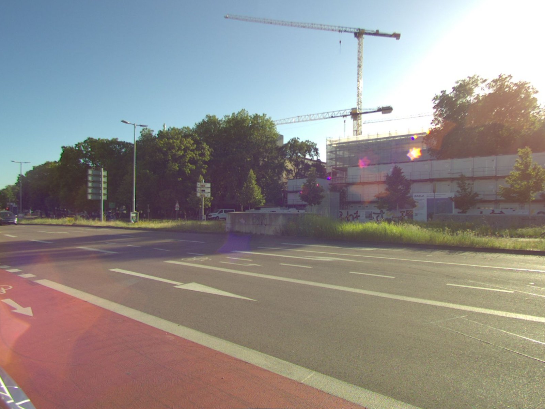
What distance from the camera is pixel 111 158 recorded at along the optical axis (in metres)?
76.9

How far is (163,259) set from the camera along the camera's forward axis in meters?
10.1

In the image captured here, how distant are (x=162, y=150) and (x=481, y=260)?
56844 mm

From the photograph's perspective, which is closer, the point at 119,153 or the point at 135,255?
the point at 135,255

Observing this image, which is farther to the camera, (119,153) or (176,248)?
(119,153)

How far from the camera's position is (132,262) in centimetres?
964

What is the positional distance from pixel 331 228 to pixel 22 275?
431 inches

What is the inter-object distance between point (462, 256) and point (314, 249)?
176 inches

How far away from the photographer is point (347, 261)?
30.0 feet

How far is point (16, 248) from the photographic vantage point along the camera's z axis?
45.1ft

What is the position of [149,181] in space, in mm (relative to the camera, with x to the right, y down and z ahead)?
(-24476, -4441, 67061)

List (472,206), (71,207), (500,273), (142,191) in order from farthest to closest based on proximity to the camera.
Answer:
1. (71,207)
2. (142,191)
3. (472,206)
4. (500,273)

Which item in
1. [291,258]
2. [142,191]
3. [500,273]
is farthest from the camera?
[142,191]

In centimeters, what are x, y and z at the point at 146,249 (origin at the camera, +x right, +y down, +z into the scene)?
(-479, 166, 1277)

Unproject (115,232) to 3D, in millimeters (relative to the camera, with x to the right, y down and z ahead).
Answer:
(-10462, 1841, 22448)

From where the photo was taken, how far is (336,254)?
10.7 meters

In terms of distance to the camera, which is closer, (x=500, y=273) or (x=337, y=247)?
(x=500, y=273)

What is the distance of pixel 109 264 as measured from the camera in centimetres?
934

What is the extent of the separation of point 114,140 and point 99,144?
3272mm

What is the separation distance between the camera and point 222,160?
76016 mm

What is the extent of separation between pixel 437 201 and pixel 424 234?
36.0 metres

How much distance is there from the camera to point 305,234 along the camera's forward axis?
15504 mm

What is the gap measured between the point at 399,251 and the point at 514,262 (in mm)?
3238
